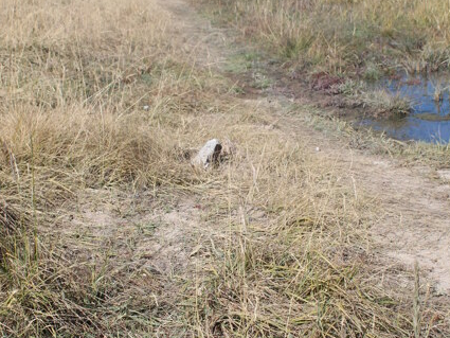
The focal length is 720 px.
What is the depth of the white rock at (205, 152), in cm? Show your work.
Edges: (220, 141), (195, 167)
Physical span ≈ 21.4 cm
Apparent span = √((220 - 195)² + (167 - 141)²) = 36 px
Distance from the camera = focal length · physical span / apparent span = 720 · 21.4 / 36 = 428.0 cm
